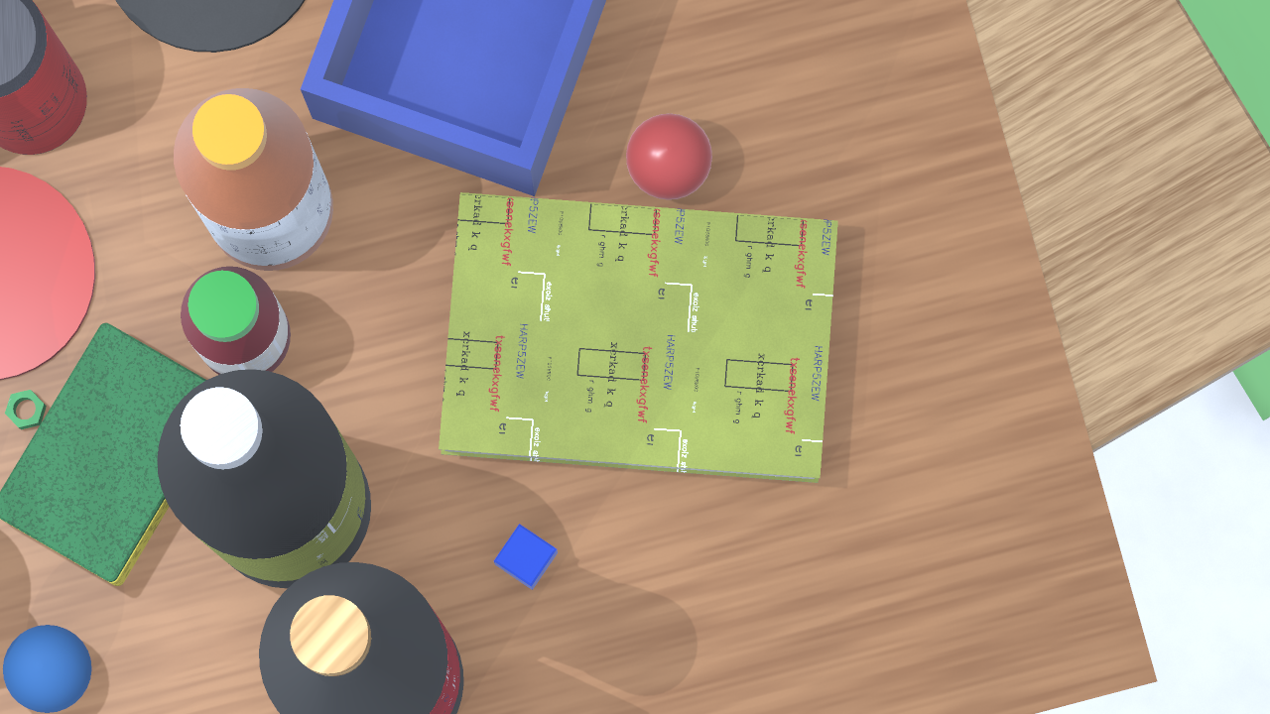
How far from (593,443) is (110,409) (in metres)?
0.221

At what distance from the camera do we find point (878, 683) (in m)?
1.794

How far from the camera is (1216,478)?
2.459 m

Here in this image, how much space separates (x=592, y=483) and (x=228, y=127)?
0.272m

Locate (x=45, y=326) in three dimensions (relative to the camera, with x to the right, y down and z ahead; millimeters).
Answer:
(-273, -14, 1814)

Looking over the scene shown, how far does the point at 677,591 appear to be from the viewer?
1.800 m

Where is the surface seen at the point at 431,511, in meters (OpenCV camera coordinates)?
(-0.094, 0.071, 1.805)

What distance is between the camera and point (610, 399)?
5.879 ft

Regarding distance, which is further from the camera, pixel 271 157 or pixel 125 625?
pixel 125 625

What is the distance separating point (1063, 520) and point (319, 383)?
349 millimetres

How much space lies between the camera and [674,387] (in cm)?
179.3

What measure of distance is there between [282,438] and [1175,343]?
462 mm

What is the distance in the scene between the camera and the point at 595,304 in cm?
179.8

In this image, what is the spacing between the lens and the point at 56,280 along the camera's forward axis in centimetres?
181.7

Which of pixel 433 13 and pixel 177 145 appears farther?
pixel 433 13

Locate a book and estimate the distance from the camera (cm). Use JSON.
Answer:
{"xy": [639, 337], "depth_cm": 179.6}

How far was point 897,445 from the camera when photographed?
180.9 cm
